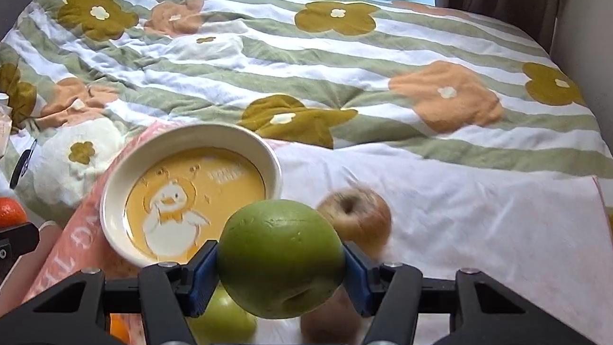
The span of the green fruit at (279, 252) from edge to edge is 0.045 meters.
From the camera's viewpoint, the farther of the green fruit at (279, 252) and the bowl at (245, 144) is the bowl.
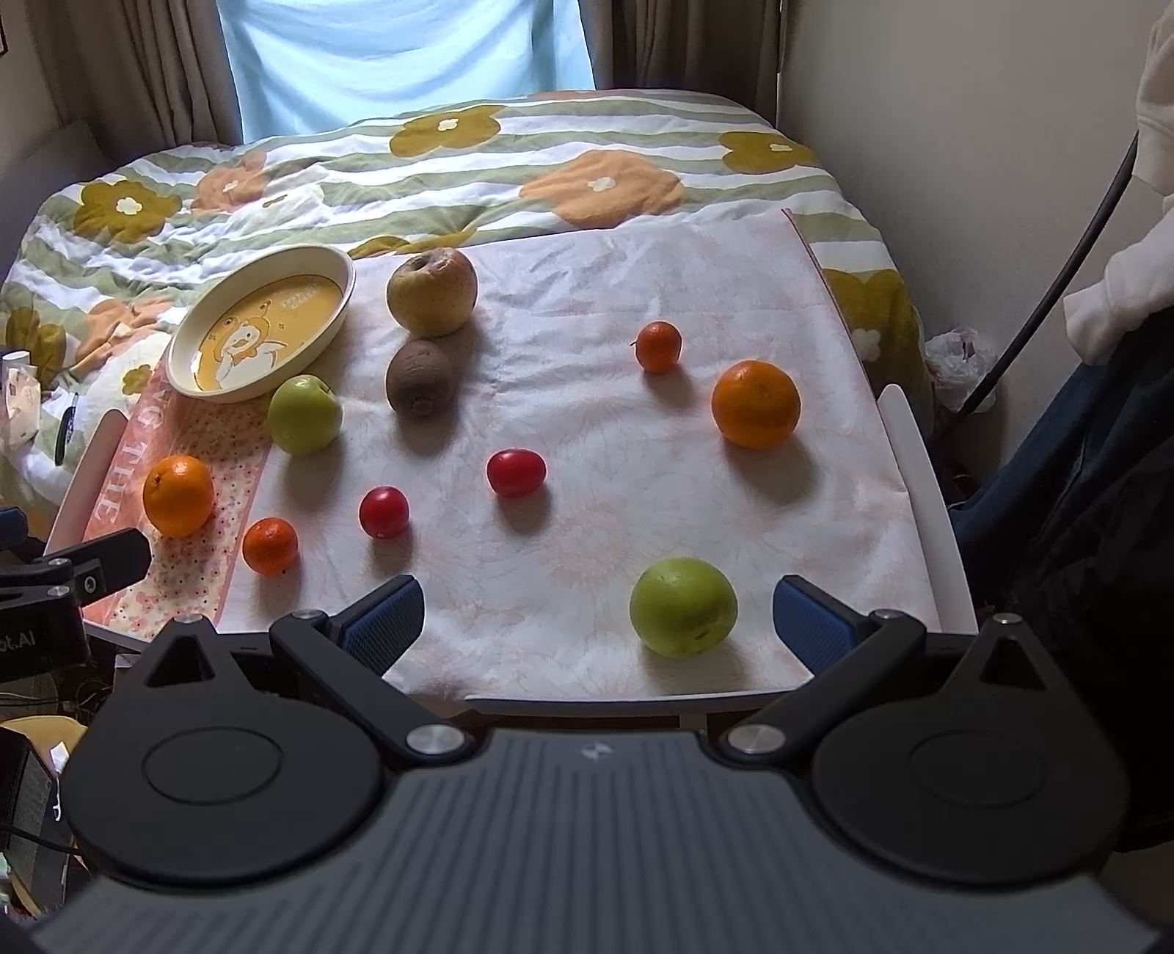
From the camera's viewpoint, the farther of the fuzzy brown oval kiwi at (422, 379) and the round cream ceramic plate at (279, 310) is the round cream ceramic plate.
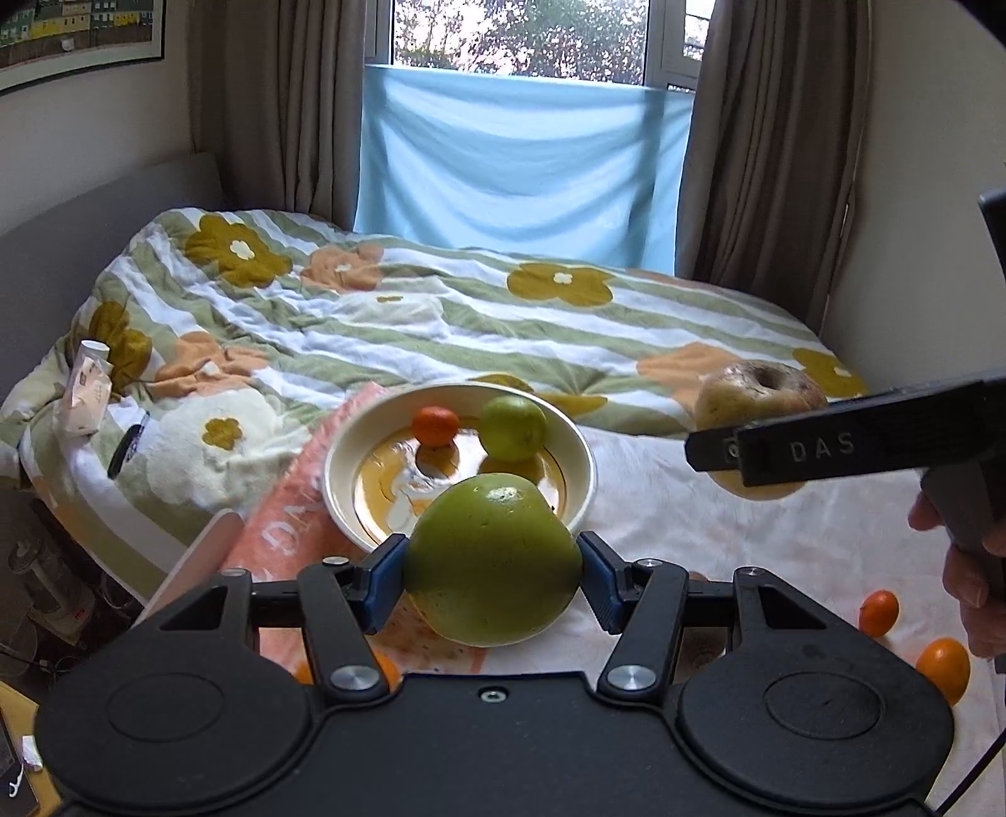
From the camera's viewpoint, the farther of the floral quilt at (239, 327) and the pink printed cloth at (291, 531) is the floral quilt.
